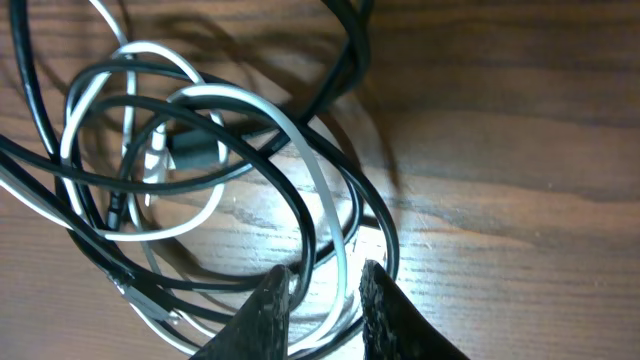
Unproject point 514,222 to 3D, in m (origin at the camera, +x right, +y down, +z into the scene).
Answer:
(0.074, 0.016, 0.120)

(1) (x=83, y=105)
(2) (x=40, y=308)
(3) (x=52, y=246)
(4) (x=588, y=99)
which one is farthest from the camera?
(2) (x=40, y=308)

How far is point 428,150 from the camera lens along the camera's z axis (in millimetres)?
117

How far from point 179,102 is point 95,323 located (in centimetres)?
15.7

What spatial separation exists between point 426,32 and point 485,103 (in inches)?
1.21

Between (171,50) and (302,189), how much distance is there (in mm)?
68

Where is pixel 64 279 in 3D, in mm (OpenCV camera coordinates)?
(-140, 56, 178)

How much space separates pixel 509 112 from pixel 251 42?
3.61 inches

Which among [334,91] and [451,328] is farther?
[451,328]

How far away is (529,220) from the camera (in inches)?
4.69

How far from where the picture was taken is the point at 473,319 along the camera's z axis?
13.9cm

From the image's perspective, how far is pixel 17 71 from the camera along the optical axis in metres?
0.14

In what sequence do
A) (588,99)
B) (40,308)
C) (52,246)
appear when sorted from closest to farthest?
(588,99), (52,246), (40,308)

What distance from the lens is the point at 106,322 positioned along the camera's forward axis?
0.606 ft

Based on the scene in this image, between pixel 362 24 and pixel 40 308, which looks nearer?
pixel 362 24

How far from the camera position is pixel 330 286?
0.478 ft

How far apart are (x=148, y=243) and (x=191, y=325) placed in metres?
0.05

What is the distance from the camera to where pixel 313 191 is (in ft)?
0.43

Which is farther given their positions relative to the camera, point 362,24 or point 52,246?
point 52,246

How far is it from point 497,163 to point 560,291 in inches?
2.39

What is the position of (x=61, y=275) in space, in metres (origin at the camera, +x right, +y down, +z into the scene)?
(-0.141, 0.054, 0.178)

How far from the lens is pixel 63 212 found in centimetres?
13.2

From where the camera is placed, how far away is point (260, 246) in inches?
5.72
